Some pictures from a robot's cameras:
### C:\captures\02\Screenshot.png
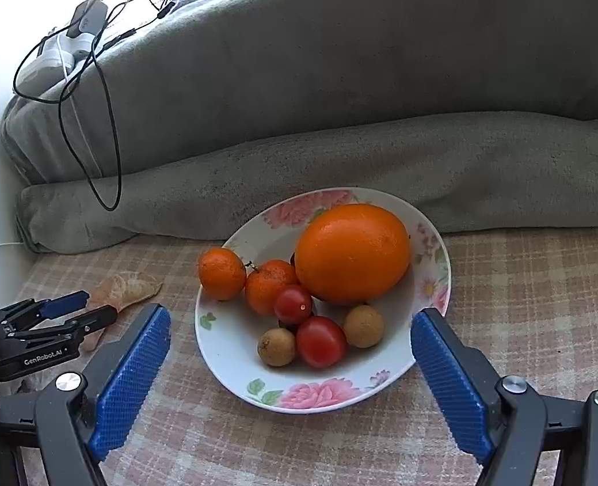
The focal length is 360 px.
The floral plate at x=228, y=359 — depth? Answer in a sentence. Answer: The range from the camera to the floral plate at x=228, y=359 is 22.4 cm.
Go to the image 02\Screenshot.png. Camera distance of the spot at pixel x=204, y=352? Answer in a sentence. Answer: From the look of it, the spot at pixel x=204, y=352 is 22.3 cm from the camera.
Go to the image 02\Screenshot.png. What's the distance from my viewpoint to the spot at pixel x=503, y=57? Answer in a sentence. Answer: The camera sees the spot at pixel x=503, y=57 at a depth of 19.3 cm.
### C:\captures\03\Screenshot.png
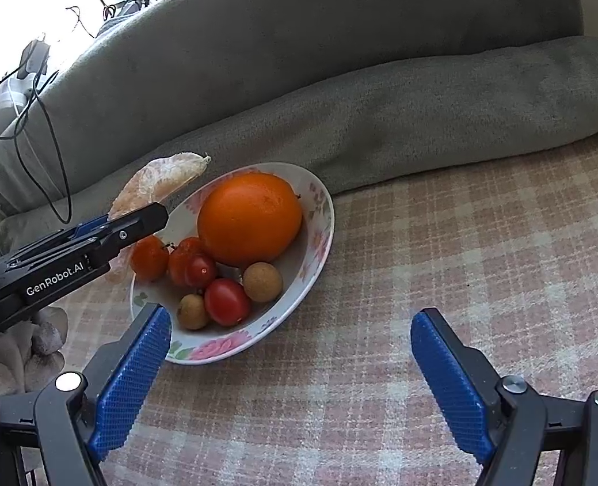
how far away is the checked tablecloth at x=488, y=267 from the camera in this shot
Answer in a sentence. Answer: The checked tablecloth at x=488, y=267 appears at a camera distance of 19.5 cm.
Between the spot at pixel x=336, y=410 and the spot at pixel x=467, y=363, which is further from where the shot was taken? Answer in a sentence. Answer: Between the spot at pixel x=467, y=363 and the spot at pixel x=336, y=410, the object deeper in the scene is the spot at pixel x=336, y=410.
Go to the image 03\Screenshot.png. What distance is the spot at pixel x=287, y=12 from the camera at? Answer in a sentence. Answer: From the lens, the spot at pixel x=287, y=12 is about 22.3 cm away.
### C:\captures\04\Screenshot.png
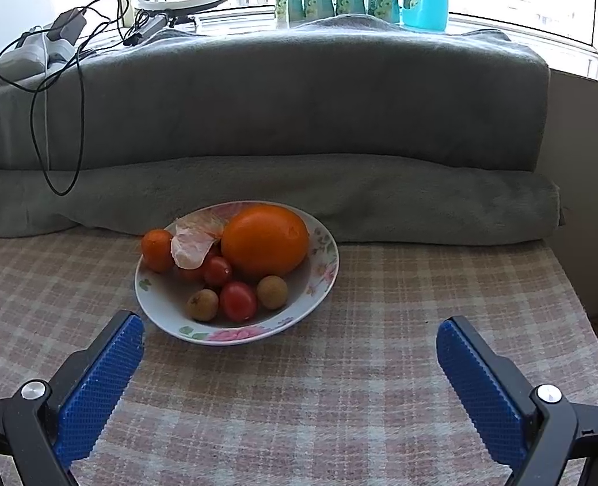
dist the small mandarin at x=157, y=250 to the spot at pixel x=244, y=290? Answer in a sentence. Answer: The Euclidean distance from the small mandarin at x=157, y=250 to the spot at pixel x=244, y=290 measures 8.4 cm.
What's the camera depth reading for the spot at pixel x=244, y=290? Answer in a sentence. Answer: In this image, the depth of the spot at pixel x=244, y=290 is roughly 27.4 cm.
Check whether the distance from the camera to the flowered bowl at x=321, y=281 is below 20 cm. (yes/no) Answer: no
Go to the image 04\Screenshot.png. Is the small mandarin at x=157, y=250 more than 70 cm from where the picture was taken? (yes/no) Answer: no
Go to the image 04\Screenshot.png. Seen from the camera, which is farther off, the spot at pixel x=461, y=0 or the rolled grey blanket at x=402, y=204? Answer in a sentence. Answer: Depth comparison of the spot at pixel x=461, y=0 and the rolled grey blanket at x=402, y=204: the farther is the spot at pixel x=461, y=0.
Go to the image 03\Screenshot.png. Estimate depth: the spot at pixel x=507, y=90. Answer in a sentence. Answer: From where the picture was taken, the spot at pixel x=507, y=90 is about 20.4 cm away.
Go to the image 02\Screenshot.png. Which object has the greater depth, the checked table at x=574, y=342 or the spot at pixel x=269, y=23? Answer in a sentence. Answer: Comparing how far the checked table at x=574, y=342 and the spot at pixel x=269, y=23 are from the camera, the farther is the spot at pixel x=269, y=23.
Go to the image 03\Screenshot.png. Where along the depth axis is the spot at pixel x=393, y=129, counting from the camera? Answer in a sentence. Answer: The picture puts the spot at pixel x=393, y=129 at a depth of 24.5 cm.
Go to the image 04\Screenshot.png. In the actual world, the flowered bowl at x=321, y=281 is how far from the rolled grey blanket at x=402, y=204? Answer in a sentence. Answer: As the crow flies, the flowered bowl at x=321, y=281 to the rolled grey blanket at x=402, y=204 is 12.2 cm.
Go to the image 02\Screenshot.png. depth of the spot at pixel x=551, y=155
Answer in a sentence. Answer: The picture puts the spot at pixel x=551, y=155 at a depth of 20.0 cm.
